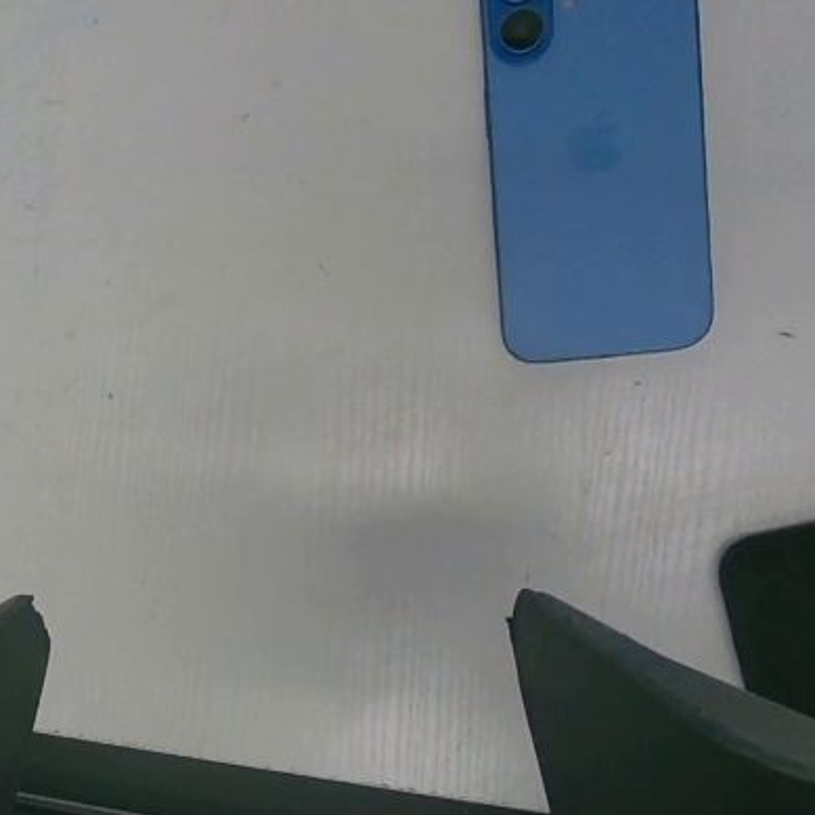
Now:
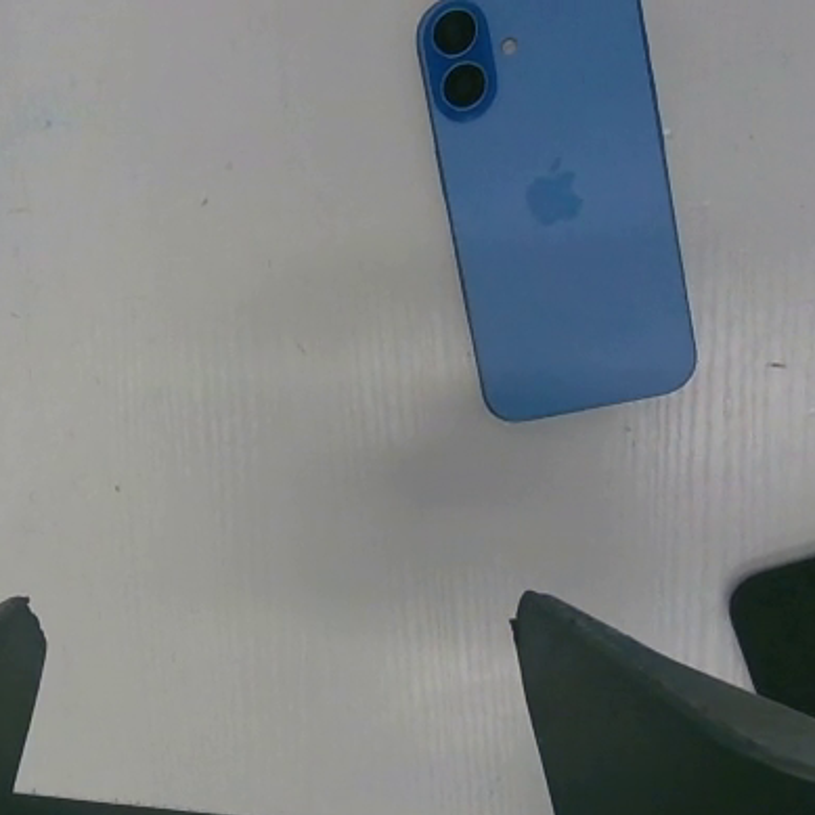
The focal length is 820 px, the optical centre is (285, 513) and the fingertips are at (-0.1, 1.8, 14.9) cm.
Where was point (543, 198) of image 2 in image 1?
[583, 147]
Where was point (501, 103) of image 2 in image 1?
[555, 52]
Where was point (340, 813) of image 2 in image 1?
[294, 760]
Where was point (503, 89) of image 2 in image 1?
[559, 39]
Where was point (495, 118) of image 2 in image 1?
[548, 65]
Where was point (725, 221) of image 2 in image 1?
[752, 190]
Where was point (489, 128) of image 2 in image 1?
[540, 75]
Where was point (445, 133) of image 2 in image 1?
[496, 74]
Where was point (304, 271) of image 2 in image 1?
[337, 192]
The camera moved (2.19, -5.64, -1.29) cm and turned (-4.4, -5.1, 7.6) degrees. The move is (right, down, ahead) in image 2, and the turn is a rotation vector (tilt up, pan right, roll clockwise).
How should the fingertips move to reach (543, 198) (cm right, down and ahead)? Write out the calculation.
In image 1: (583, 147)
Lens distortion: small
Without the rotation = (583, 147) rotated by (4.4, 5.1, -7.6) degrees = (623, 9)
Parallax in y = 9 - 198 = -189 px
Pixels from centre = 9 - 513 = -504 px
Depth = (focal length × move down - pixels from centre × move ahead) / parallax = (820 × (-5.64) - (-504) × (-1.29)) / (-189) = (-4624.8 - 650.16) / (-189) = -5274.96 / (-189) = 27.9 cm
Right of the camera = (x - centre x) × depth / focal length = (543 - 285) × 27.9 / 820 = 8.8 cm
Down from the camera = (y - centre y) × depth / focal length = (198 - 513) × 27.9 / 820 = -10.7 cm
Offset = (right, down, depth) - fingertips = (8.8, -10.7, 27.9) - (-0.1, 1.8, 14.9) = (8.9, -12.5, 13.0) cm
Would the fingertips close on that exact spot? no
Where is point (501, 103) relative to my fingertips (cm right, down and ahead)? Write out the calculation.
In image 1: (555, 52)
Lens distortion: small
Without the rotation = (555, 52) rotated by (4.4, 5.1, -7.6) degrees = (580, -92)
Parallax in y = -92 - 103 = -195 px
Pixels from centre = -92 - 513 = -605 px
Depth = (focal length × move down - pixels from centre × move ahead) / parallax = (820 × (-5.64) - (-605) × (-1.29)) / (-195) = (-4624.8 - 780.45) / (-195) = -5405.25 / (-195) = 27.7 cm
Right of the camera ≈ 7.4 cm
Down from the camera ≈ -14.0 cm
Offset = (right, down, depth) - fingertips = (7.4, -14.0, 27.7) - (-0.1, 1.8, 14.9) = (7.5, -15.8, 12.8) cm
Would the fingertips close on that exact spot? no
